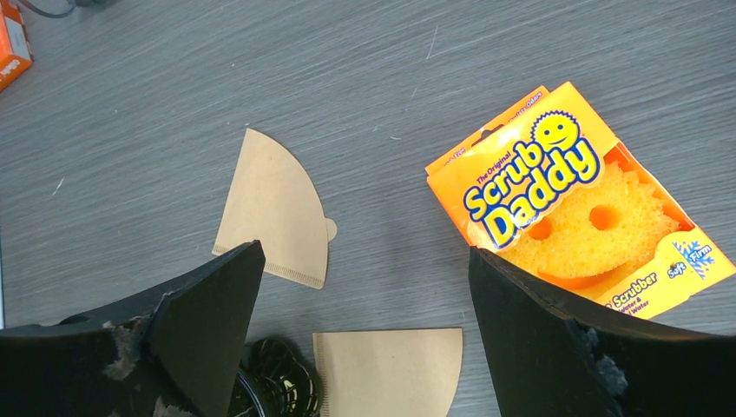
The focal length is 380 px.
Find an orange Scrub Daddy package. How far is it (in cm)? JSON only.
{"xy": [550, 197], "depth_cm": 21.9}
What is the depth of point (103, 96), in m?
0.415
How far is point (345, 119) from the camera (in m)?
0.315
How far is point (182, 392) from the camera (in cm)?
8.8
